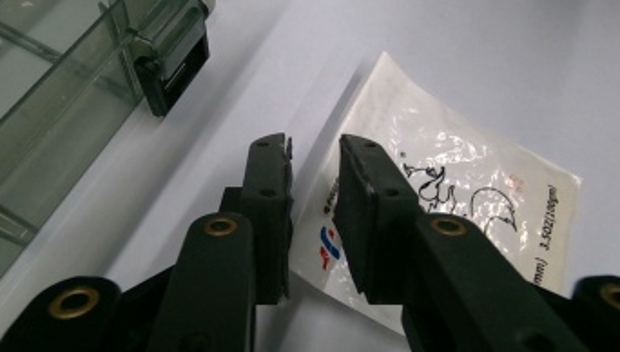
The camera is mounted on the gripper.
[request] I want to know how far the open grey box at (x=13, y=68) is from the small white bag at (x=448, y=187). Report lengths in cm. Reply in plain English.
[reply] In the real scene, the open grey box at (x=13, y=68) and the small white bag at (x=448, y=187) are separated by 14.3 cm, point to point.
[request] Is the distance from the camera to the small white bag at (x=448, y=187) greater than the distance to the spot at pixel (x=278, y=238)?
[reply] yep
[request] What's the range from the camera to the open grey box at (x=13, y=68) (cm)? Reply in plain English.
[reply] The open grey box at (x=13, y=68) sits 11.4 cm from the camera.
